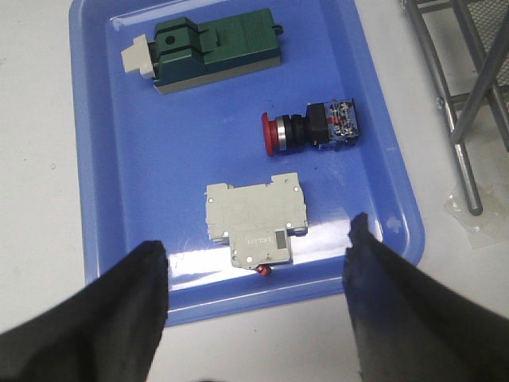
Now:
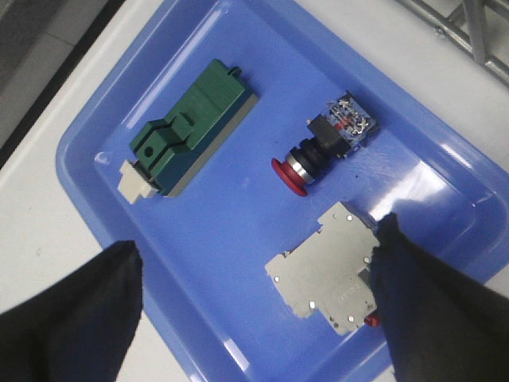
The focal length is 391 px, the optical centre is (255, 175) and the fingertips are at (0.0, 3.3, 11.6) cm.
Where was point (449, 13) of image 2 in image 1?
[455, 94]
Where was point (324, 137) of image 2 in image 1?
[315, 122]
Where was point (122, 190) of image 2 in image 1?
[124, 56]
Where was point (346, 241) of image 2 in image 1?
[282, 203]
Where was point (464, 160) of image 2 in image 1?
[400, 200]
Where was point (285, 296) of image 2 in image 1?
[208, 216]
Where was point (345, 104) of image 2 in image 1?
[345, 108]
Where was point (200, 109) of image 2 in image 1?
[232, 37]
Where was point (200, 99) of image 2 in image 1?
[237, 29]
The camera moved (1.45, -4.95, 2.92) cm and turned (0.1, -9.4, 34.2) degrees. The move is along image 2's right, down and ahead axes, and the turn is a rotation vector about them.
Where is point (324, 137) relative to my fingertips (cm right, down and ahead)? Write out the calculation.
In image 1: (315, 122)
Lens distortion: small
Without the rotation = (315, 122) rotated by (-0.1, 9.4, -34.2) degrees = (337, 77)
Disparity in y = 77 − 137 = -60 px
Pixels from centre = 77 − 175 = -98 px
Depth = (focal length × move down − pixels from centre × move ahead) / disparity = (391 × (-4.95) − (-98) × 2.92) / (-60) = (-1935.45 − (-286.16)) / (-60) = -1649.29 / (-60) = 27.5 cm
Right of the camera = (x − centre x) × depth / focal length = (324 − 255) × 27.5 / 391 = 4.9 cm
Down from the camera = (y − centre y) × depth / focal length = (137 − 175) × 27.5 / 391 = -2.7 cm
Offset = (right, down, depth) − fingertips = (4.9, -2.7, 27.5) − (0.0, 3.3, 11.6) = (4.9, -6.0, 15.9) cm
Between the fingers? no
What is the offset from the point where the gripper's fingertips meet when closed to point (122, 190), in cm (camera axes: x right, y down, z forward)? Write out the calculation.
In image 1: (124, 56)
Lens distortion: small
Without the rotation = (124, 56) rotated by (-0.1, 9.4, -34.2) degrees = (148, 134)
Disparity in y = 134 − 190 = -56 px
Pixels from centre = 134 − 175 = -41 px
Depth = (focal length × move down − pixels from centre × move ahead) / disparity = (391 × (-4.95) − (-41) × 2.92) / (-56) = (-1935.45 − (-119.72)) / (-56) = -1815.73 / (-56) = 32.4 cm
Right of the camera = (x − centre x) × depth / focal length = (122 − 255) × 32.4 / 391 = -11.0 cm
Down from the camera = (y − centre y) × depth / focal length = (190 − 175) × 32.4 / 391 = 1.2 cm
Offset = (right, down, depth) − fingertips = (-11.0, 1.2, 32.4) − (0.0, 3.3, 11.6) = (-11.0, -2.1, 20.8) cm
Between the fingers? no
